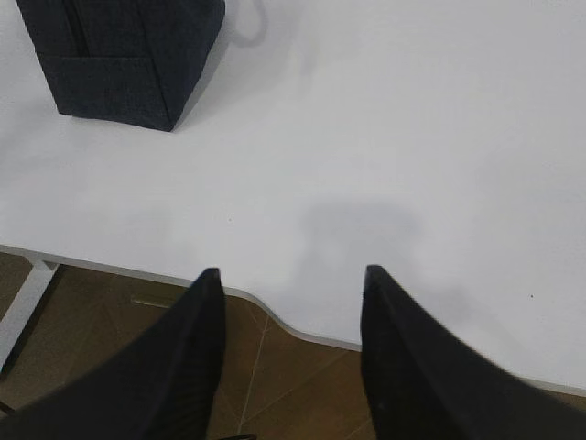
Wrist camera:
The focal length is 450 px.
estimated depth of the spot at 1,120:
0.466 m
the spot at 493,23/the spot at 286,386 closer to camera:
the spot at 493,23
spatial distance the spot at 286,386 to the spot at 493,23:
0.842 m
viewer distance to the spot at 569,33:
0.562 m
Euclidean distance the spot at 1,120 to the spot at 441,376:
0.524 m
